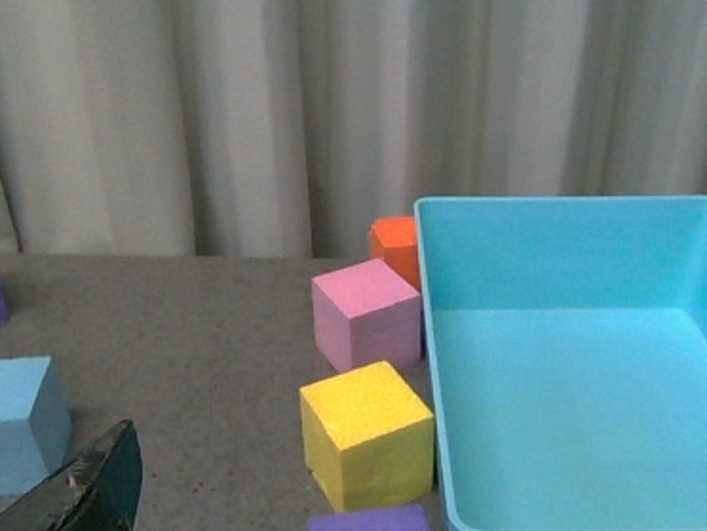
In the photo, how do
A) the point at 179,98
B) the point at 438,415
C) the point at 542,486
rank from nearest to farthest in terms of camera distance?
the point at 438,415
the point at 542,486
the point at 179,98

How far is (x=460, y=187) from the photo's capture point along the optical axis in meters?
0.743

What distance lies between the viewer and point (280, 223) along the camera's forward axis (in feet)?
2.348

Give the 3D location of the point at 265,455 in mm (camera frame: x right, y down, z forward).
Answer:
(-57, 123, 492)

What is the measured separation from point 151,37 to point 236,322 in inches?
9.73

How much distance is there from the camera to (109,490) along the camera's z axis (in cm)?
8.8

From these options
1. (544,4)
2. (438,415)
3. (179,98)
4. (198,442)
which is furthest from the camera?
(179,98)

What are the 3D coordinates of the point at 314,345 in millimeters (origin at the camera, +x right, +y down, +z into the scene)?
(-30, 63, 596)

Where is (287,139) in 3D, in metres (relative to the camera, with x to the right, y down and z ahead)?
(-0.058, -0.112, 0.679)

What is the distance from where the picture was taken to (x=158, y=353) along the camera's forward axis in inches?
23.33

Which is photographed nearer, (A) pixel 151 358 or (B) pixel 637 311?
(A) pixel 151 358

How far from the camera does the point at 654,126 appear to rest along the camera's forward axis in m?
0.683

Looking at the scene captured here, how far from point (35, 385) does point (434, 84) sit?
41.1cm

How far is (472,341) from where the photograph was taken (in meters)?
0.593

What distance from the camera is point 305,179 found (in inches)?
28.13

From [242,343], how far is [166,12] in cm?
28.4

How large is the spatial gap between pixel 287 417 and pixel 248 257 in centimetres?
23.4

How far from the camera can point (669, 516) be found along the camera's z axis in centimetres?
43.8

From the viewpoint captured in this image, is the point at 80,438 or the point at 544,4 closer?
the point at 80,438

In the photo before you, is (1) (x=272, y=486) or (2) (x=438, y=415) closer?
(2) (x=438, y=415)

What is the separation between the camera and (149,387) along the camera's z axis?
0.556m

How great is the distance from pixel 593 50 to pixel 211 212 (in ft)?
1.243

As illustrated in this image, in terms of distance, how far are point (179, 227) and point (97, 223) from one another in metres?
0.075
